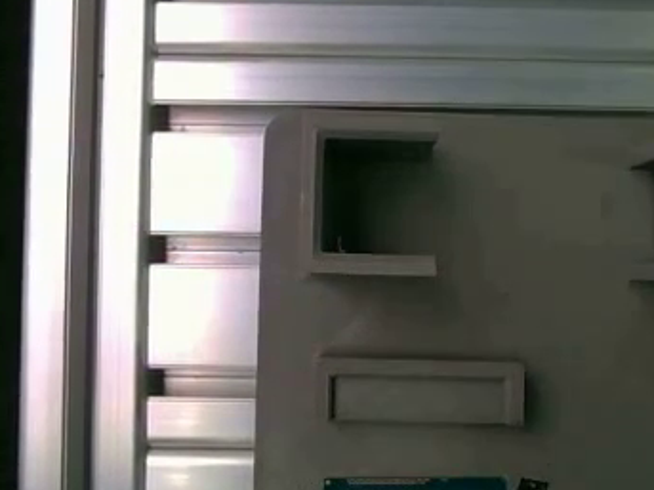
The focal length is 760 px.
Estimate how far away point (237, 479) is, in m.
0.226
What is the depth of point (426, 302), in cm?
22.2
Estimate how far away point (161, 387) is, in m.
0.230
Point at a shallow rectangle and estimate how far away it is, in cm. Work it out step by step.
Pixel: (441, 391)
Edge pixels: (324, 389), (522, 393)
Apparent size = sqrt((522 - 324)**2 + (393 - 389)**2) = 198 px
Real size ~ 5.5 cm
Distance = focal length * real size / apparent size = 760 * 5.5 / 198 = 21.1 cm
